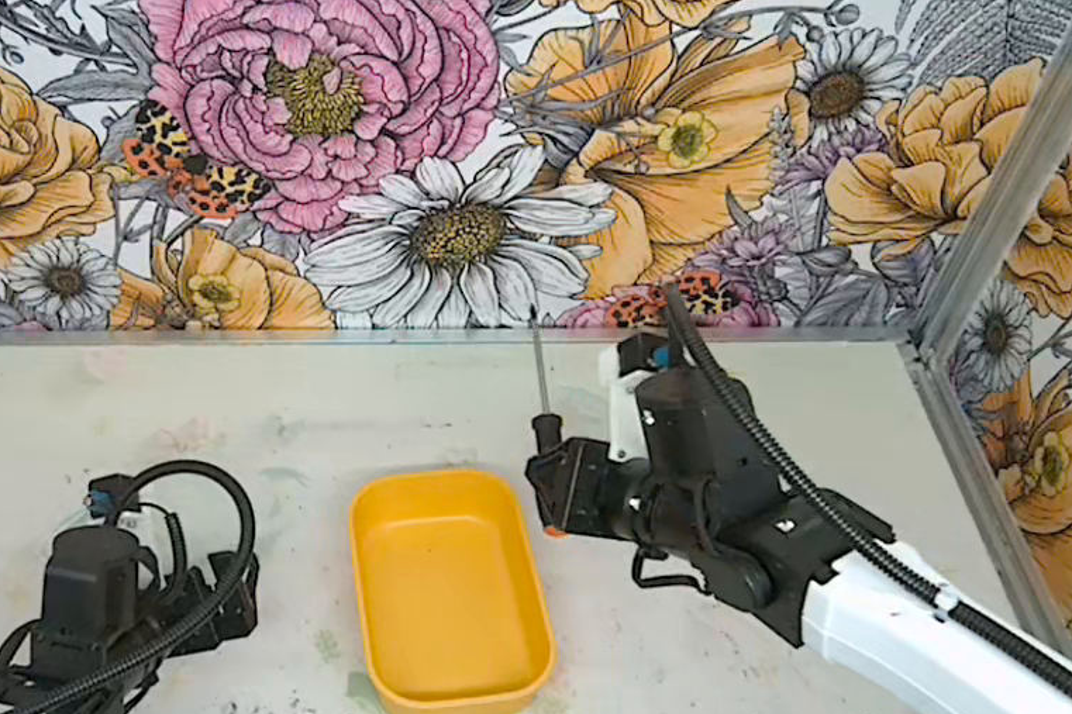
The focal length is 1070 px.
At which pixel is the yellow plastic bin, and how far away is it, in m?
(451, 603), 0.997 m
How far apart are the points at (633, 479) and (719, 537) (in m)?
0.098
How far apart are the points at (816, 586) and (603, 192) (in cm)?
65.6
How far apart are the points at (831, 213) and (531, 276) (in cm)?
32.8
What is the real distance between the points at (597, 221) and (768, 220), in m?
0.186
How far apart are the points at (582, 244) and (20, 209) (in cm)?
61.2
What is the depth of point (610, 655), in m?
0.981
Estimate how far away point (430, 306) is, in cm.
125.1
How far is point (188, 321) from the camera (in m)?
1.272
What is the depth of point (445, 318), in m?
1.271
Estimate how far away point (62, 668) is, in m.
0.699
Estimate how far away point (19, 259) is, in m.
1.199
